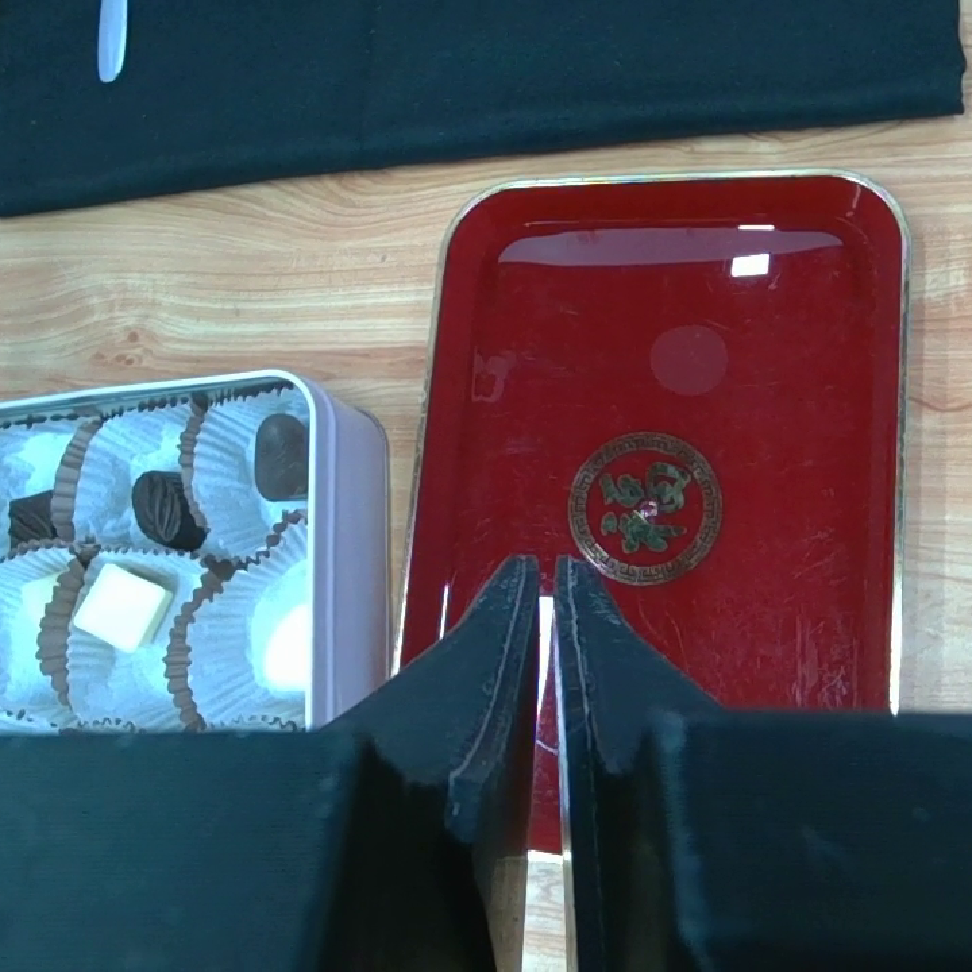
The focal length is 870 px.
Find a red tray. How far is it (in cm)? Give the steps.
Pixel: (667, 305)
Endpoints: (423, 429), (902, 442)
Size in pixels = sqrt((902 - 423)^2 + (442 - 429)^2) = 479 px
Physical size: about 16.9 cm
Distance = focal length * physical size / size in pixels = 870 * 16.9 / 479 = 30.7 cm
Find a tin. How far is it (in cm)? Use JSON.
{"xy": [361, 508], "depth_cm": 31.9}
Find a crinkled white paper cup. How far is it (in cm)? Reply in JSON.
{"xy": [242, 637], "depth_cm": 31.9}
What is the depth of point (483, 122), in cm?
34.9
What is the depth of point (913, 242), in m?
0.31
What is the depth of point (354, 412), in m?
0.33
